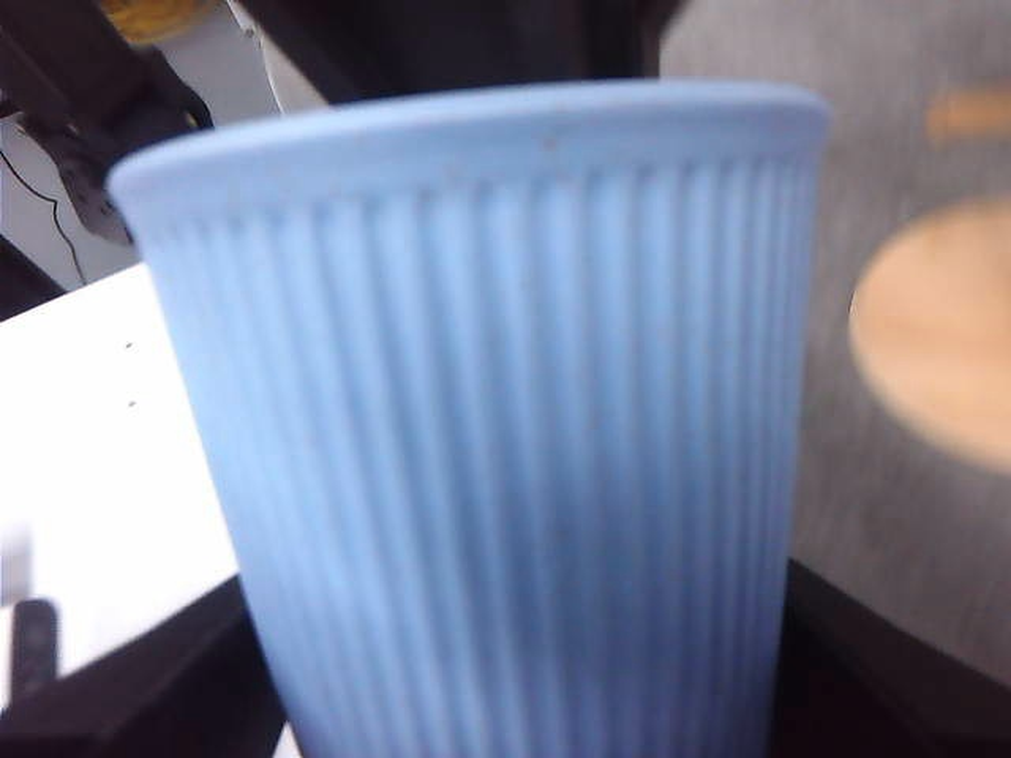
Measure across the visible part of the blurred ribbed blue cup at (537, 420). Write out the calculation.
Physical span ~ 6.3 cm
Endpoints: (198, 420), (796, 420)
Span in the image = 796 - 198 = 598 px
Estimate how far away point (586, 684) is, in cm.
7.3
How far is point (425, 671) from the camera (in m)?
0.07
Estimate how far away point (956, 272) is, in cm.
33.0
